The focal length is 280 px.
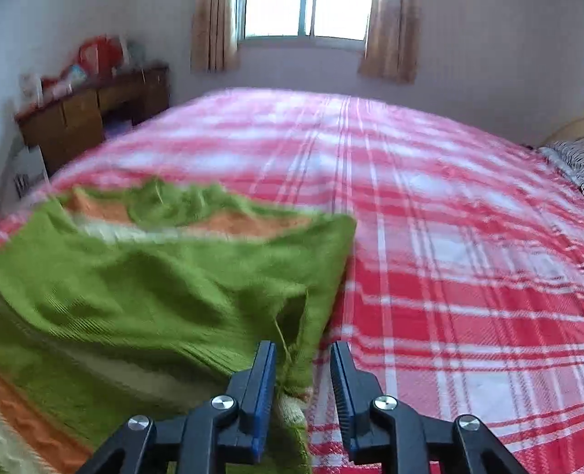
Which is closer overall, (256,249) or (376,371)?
(376,371)

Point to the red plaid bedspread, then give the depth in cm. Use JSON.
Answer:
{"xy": [480, 282], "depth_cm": 22.2}

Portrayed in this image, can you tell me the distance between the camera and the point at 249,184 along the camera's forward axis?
1.148 ft

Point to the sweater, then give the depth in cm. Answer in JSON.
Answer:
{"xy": [138, 291], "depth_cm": 17.8}

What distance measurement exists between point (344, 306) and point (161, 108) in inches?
92.46

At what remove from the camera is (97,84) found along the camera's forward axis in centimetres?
122.3

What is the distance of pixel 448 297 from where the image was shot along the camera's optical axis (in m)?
0.21

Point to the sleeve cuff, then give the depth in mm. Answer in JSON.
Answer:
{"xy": [292, 373], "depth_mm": 136}

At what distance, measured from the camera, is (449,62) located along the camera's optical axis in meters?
1.45

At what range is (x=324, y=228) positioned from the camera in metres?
0.23

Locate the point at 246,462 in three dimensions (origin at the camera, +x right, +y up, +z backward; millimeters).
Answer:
(-13, -60, -57)

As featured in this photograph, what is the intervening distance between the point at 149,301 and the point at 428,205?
0.33 meters

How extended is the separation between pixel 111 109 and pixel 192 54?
734 mm

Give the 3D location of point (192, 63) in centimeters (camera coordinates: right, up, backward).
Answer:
(-75.6, 135.7, -174.8)

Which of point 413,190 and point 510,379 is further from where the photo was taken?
point 413,190

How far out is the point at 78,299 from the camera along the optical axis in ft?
0.54

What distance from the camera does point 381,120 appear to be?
2.522 feet

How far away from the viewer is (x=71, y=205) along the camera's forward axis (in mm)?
292

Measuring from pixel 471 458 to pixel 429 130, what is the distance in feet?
2.96

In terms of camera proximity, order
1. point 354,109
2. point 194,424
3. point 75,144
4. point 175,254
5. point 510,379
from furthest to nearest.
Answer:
point 75,144 > point 354,109 > point 175,254 > point 510,379 > point 194,424
